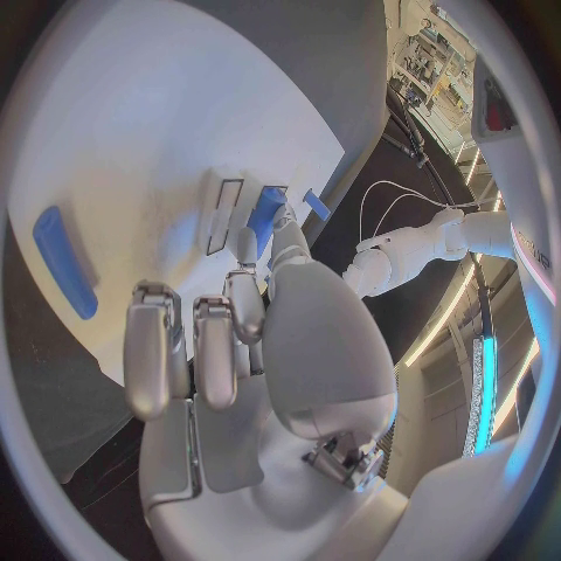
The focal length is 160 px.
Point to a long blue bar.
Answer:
(64, 261)

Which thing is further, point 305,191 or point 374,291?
point 374,291

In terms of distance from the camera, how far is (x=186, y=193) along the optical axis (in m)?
0.084

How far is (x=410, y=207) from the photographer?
49.4cm

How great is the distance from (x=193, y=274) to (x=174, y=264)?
3.1 cm

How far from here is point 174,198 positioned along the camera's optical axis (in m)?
0.079

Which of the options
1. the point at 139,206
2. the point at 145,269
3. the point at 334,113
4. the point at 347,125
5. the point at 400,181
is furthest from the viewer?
the point at 400,181

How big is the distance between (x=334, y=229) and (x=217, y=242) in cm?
65.0

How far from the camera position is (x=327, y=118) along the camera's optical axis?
0.144 metres

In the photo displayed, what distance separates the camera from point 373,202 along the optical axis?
570mm

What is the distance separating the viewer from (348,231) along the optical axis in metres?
0.644

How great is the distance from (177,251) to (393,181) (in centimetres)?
77.2

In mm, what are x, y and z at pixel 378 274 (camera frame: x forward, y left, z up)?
(319, -239, 11)

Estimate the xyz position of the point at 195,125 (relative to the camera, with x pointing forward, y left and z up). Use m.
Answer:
(0.061, 0.041, 0.064)

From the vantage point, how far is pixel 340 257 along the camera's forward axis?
683 mm

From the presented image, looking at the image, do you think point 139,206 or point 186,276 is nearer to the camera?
point 139,206

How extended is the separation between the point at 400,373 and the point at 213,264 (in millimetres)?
2382

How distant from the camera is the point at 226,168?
0.317ft
